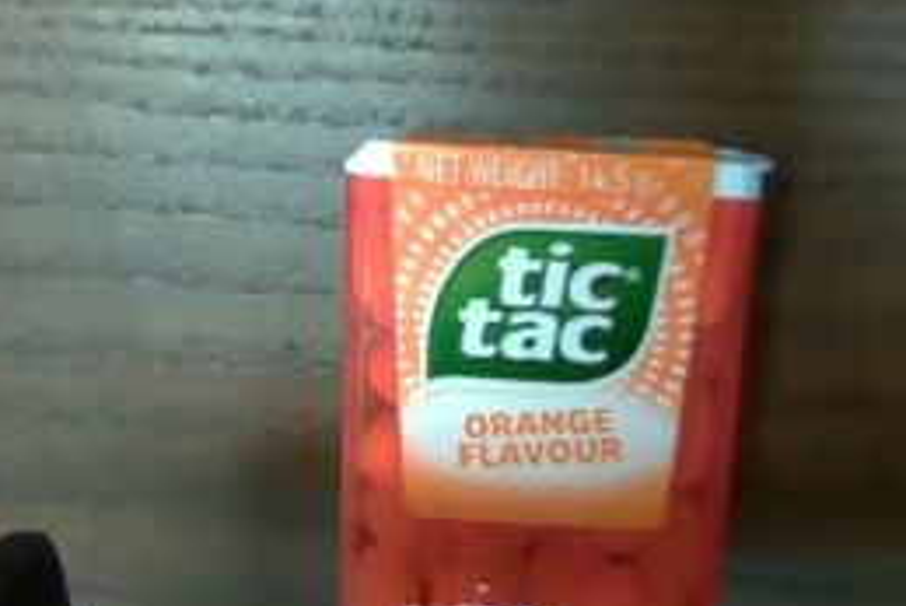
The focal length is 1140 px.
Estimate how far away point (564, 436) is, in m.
0.10
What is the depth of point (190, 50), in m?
0.11
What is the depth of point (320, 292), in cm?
11.7
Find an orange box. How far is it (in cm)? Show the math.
Position in the image: (554, 250)
Opposite edges: (344, 445), (728, 473)
Apparent span = √((728 - 344)² + (473 - 445)²) = 385 px
Real span ≈ 3.5 cm
Distance from the camera = focal length · real span / apparent span = 1140 · 3.5 / 385 = 10.4 cm
